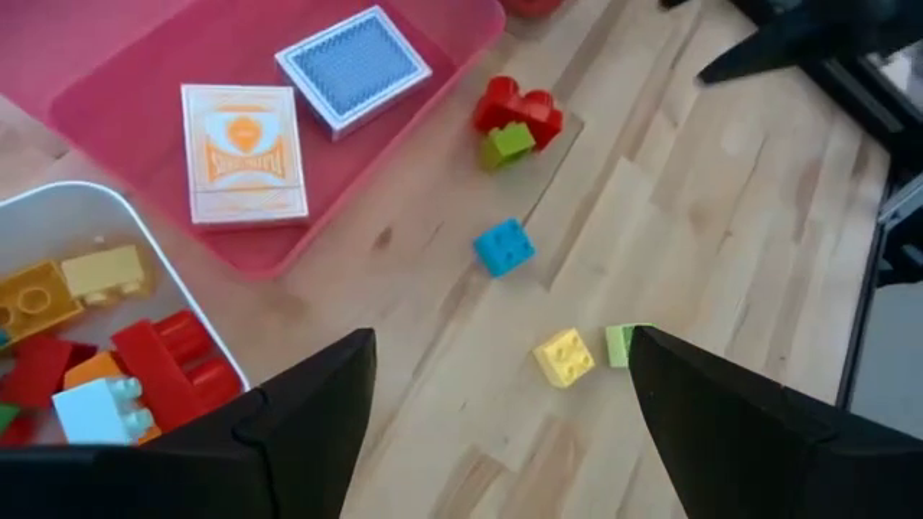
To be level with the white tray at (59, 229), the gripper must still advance 12.4 centimeters.
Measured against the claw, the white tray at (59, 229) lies left.
